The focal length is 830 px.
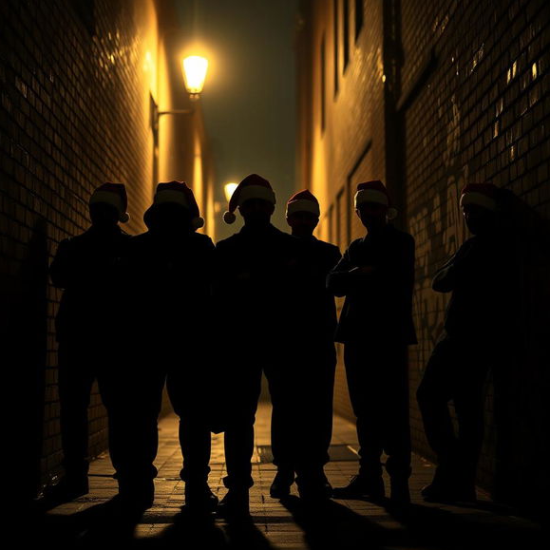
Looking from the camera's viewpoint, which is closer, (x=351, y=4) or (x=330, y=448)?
(x=330, y=448)

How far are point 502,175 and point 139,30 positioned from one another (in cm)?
669

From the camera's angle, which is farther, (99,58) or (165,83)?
(165,83)

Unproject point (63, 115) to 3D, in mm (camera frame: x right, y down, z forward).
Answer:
(-1509, -1137, 5899)

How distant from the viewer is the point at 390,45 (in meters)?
8.83

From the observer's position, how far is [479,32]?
5420mm

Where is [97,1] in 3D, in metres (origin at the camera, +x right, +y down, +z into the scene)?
(-1.55, -2.38, 7.20)

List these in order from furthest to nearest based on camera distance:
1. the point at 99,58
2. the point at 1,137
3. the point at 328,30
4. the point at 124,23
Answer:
the point at 328,30
the point at 124,23
the point at 99,58
the point at 1,137

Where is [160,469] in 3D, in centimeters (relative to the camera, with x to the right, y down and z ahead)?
(-88, 149, 638)

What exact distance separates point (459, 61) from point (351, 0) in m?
6.92

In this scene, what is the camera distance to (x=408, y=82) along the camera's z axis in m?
7.93

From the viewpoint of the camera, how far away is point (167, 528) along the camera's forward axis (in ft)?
12.9

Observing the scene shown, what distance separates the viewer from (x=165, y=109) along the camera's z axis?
13947 millimetres

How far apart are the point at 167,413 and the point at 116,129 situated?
643 centimetres

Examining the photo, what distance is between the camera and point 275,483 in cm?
497

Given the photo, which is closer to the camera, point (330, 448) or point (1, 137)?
point (1, 137)

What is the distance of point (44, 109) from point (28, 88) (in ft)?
1.32

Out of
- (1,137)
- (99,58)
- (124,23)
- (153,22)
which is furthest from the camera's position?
(153,22)

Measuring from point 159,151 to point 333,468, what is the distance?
7.33 meters

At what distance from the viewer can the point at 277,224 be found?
1485 inches

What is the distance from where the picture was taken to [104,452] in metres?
7.46

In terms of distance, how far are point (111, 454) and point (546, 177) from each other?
282 cm

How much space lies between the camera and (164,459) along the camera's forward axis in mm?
7098
